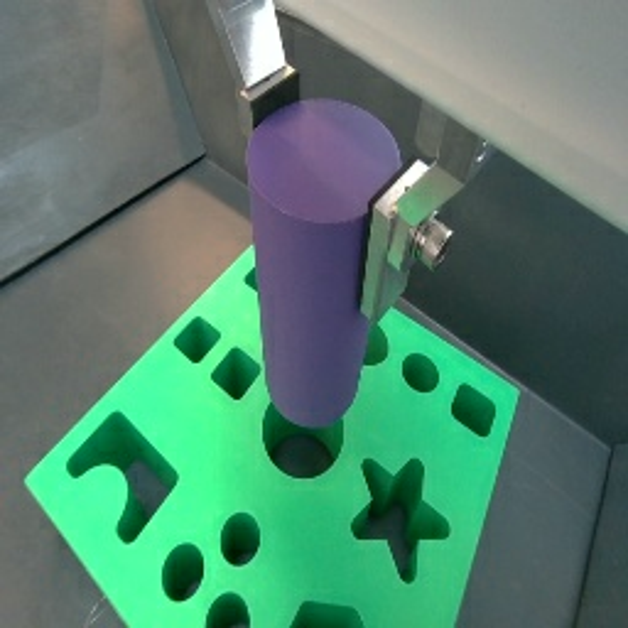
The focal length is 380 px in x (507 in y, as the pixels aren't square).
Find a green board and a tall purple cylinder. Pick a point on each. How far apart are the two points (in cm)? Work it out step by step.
Green board: at (185, 494), depth ≈ 22.1 cm
Tall purple cylinder: at (315, 168), depth ≈ 11.7 cm
Difference across the image ≈ 13.4 cm
Depth difference = 22.1 - 11.7 = 10.4 cm
Straight-line distance = sqrt(difference across the image^2 + depth difference^2) = sqrt(13.4^2 + 10.4^2) = 17.0 cm
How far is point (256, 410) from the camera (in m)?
0.252
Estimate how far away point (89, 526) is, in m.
0.210
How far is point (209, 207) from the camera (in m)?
0.451
